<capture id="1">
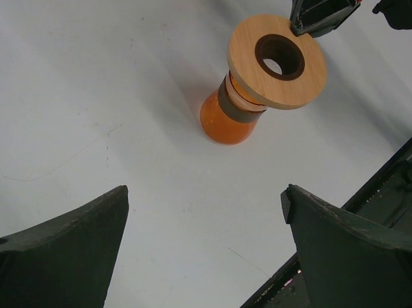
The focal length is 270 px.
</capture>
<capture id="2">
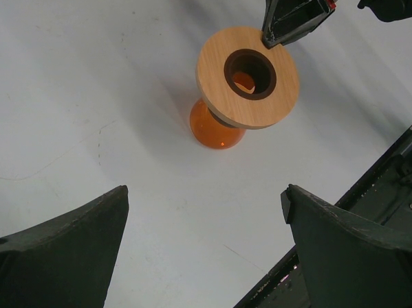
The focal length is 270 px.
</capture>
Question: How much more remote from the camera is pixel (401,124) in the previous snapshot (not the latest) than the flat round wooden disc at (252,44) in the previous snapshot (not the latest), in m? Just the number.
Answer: 0.229

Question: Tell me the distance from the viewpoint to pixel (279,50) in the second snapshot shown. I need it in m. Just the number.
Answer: 0.317

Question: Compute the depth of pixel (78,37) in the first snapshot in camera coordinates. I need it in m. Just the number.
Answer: 0.422

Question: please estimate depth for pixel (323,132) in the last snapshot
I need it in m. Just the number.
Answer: 0.477

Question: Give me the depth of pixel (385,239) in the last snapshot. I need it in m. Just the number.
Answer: 0.074

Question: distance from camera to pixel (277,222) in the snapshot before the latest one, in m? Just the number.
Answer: 0.413

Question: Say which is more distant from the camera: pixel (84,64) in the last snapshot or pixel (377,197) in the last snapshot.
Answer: pixel (377,197) in the last snapshot

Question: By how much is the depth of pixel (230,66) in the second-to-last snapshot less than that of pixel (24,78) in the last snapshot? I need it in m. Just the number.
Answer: 0.081

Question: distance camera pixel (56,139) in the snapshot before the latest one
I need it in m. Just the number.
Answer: 0.373

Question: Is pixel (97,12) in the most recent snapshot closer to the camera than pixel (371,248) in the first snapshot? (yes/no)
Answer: No.

